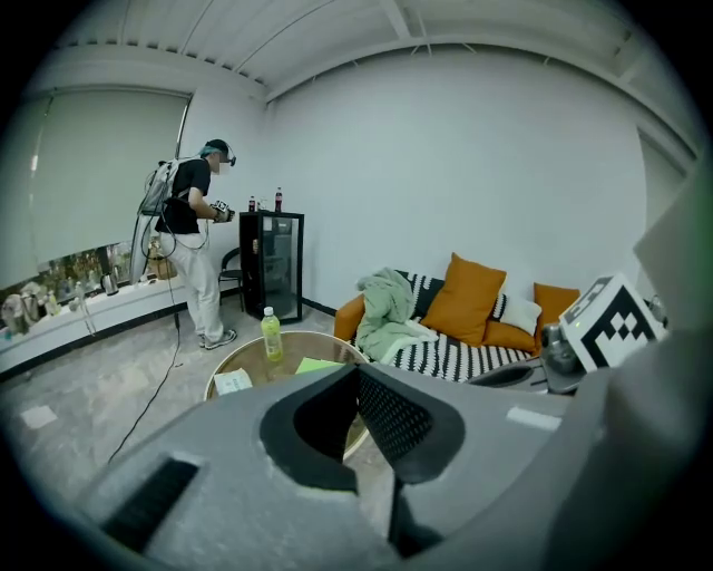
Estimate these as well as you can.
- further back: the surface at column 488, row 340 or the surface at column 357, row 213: The surface at column 357, row 213
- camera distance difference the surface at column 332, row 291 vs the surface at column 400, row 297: 0.72m
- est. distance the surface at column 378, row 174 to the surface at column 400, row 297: 1.00m
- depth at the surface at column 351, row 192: 1.37m
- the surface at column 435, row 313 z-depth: 1.00m
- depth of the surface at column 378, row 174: 1.22m
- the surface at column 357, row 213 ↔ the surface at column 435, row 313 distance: 1.02m
